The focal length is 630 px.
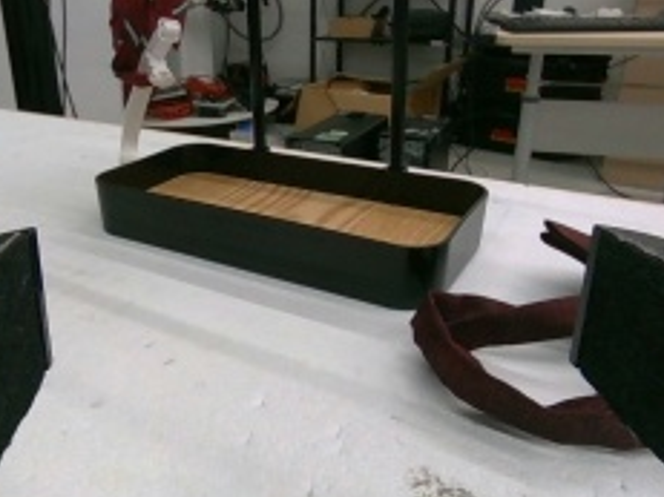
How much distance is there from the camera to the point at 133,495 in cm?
17.3

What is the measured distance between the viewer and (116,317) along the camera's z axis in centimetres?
25.8

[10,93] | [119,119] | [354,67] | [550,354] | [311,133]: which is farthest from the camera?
[354,67]

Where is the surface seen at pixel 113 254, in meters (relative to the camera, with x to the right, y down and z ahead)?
(-0.115, 0.003, 0.315)

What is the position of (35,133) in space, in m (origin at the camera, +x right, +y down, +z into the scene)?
(-0.280, -0.109, 0.556)

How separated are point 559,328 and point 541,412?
0.047m

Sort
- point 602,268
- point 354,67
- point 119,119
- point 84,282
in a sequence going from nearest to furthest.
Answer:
point 602,268, point 84,282, point 119,119, point 354,67

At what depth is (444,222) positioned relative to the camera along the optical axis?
0.343m

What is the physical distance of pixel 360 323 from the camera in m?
0.264

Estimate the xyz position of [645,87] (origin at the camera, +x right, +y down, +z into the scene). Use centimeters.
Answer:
(105.7, -55.4, 228.9)

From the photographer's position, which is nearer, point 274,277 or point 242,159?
point 274,277

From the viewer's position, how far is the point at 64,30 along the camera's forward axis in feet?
7.092

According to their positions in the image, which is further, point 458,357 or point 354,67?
point 354,67

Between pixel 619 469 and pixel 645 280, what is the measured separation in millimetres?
140

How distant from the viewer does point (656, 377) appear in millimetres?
78

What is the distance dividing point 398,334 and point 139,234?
15.3 cm

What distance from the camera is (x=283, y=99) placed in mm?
3245

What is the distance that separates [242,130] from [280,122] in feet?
1.269

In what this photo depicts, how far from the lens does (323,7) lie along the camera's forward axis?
10.875 feet

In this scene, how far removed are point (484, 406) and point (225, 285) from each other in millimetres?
132

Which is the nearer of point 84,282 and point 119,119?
point 84,282

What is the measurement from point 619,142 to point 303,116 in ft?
4.647

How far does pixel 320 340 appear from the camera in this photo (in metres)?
0.251
